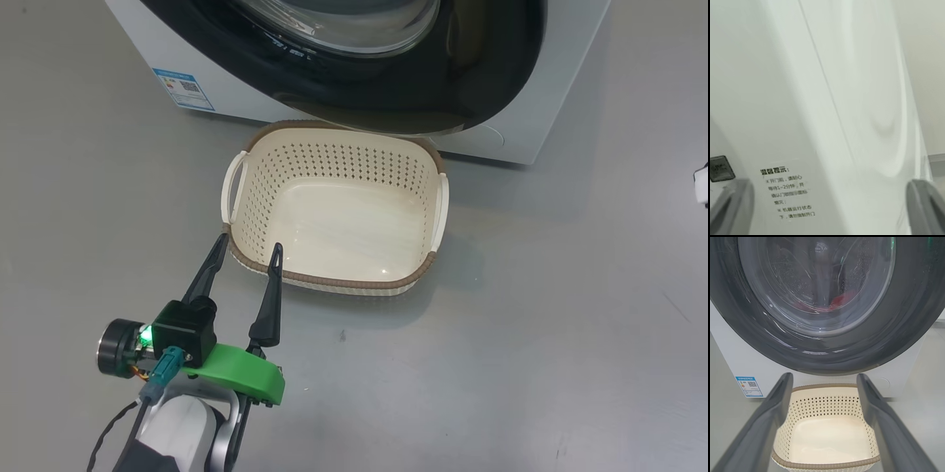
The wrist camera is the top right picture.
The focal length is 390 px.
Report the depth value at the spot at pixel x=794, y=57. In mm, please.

239

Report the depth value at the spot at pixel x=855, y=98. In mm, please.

337

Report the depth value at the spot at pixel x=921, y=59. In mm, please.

816

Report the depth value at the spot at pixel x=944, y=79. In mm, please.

825

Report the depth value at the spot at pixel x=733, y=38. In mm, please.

233

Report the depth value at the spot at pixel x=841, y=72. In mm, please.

314

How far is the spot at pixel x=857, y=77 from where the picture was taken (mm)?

351

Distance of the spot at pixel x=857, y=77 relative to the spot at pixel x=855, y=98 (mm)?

23

